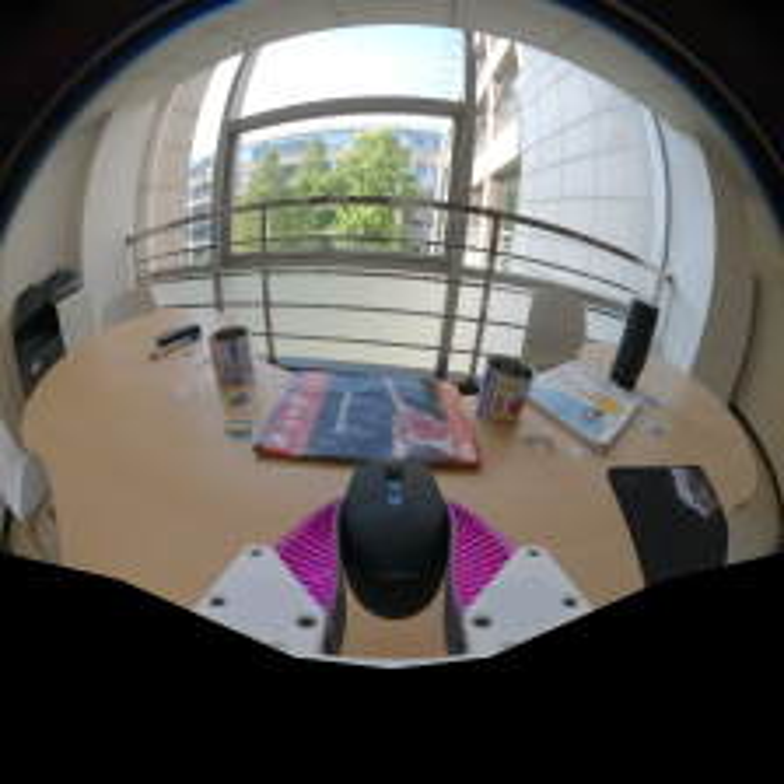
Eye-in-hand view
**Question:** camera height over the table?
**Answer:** ~260 mm

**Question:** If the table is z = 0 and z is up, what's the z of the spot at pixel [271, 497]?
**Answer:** ~0 mm

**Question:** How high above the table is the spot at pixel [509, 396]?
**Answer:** ~53 mm

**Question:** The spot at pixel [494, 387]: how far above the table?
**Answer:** ~59 mm

